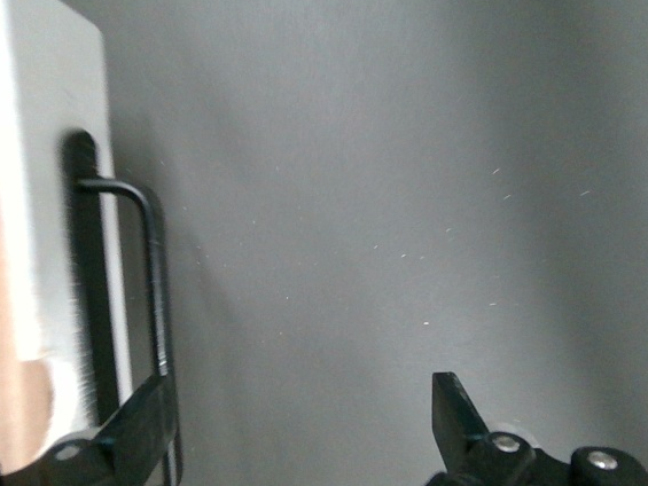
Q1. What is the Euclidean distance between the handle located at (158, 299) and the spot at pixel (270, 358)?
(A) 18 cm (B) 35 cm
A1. (A)

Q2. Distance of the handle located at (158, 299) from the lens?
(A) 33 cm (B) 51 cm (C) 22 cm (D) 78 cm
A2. (C)

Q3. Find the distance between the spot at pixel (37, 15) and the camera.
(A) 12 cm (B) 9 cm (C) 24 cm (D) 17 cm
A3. (D)

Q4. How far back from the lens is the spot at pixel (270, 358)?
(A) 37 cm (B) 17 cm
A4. (A)

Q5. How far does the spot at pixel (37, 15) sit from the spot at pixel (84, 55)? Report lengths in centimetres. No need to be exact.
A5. 3 cm

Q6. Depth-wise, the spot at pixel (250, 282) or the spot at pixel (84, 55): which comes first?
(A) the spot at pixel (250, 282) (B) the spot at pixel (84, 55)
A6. (B)

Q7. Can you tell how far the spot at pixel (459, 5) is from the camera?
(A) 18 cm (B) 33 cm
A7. (B)

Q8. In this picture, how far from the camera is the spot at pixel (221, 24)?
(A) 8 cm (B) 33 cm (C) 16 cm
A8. (B)

